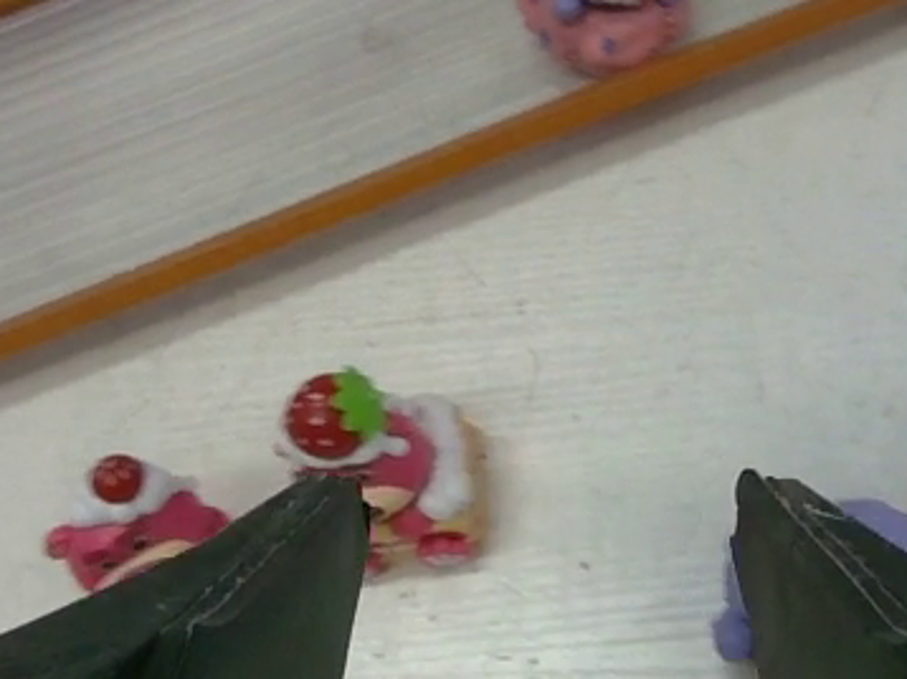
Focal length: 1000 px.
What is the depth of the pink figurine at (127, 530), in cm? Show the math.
Actual size ≈ 3.6 cm
Endpoints: (81, 581), (177, 477)
Size in pixels = sqrt((177 - 81)^2 + (581 - 477)^2) = 142 px
Distance = focal length * actual size / size in pixels = 1000 * 3.6 / 142 = 25.4 cm
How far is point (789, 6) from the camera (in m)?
0.35
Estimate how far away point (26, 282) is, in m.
0.36
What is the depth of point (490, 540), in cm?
28.5
